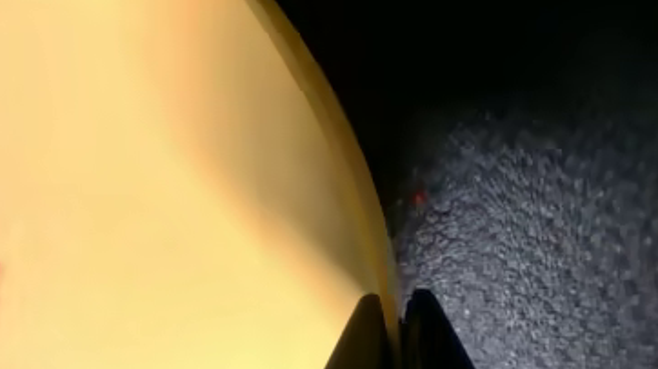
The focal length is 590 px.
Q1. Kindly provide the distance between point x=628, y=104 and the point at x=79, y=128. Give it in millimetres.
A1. 117 mm.

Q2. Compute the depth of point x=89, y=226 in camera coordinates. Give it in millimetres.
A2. 143 mm.

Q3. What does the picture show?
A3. A blurry close-up shows a large, smooth, pale yellow object with a curved edge beside a dark textured surface, with dark pointed gripper tips at the bottom.

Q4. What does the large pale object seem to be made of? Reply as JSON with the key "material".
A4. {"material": "smooth plastic or ceramic"}

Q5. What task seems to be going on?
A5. Possibly gripping a curved rim

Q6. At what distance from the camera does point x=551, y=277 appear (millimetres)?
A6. 129 mm.

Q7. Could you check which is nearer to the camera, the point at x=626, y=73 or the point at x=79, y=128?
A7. The point at x=626, y=73.

